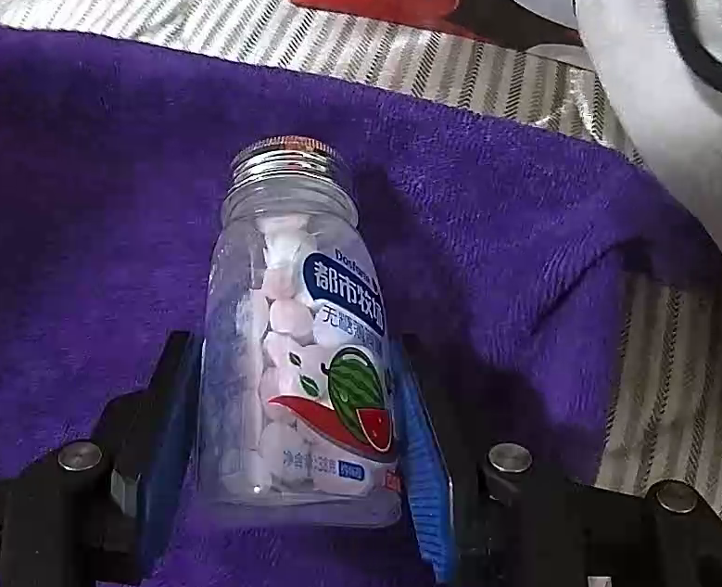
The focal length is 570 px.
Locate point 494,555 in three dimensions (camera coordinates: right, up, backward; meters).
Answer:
(0.019, -0.036, -0.070)

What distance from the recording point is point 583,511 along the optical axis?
0.254ft

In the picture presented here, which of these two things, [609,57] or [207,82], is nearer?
[609,57]

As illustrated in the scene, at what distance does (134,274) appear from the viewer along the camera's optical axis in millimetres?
150

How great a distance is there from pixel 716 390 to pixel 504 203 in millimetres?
91

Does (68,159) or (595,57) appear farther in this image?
(68,159)

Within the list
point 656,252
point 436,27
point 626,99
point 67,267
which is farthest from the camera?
point 436,27

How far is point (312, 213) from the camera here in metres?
0.113

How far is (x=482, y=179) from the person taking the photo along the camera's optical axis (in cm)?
12.8

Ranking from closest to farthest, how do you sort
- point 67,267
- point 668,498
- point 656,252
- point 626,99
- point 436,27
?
point 668,498 → point 626,99 → point 656,252 → point 67,267 → point 436,27

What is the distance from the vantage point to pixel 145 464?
7.5 cm

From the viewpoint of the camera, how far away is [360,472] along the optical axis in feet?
0.305

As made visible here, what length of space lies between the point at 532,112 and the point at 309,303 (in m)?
0.118

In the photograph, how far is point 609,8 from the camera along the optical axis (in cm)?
9.3

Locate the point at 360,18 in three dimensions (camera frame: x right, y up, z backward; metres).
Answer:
(0.001, 0.100, -0.192)

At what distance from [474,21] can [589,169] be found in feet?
0.257

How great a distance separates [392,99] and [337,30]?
0.253ft

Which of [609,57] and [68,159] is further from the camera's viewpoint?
[68,159]

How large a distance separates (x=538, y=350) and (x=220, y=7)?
0.560 feet

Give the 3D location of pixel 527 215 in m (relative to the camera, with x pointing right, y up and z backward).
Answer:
(0.038, 0.017, -0.126)

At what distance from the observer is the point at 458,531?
0.072 m

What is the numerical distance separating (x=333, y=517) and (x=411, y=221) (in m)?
0.073

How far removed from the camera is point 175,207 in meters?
0.156
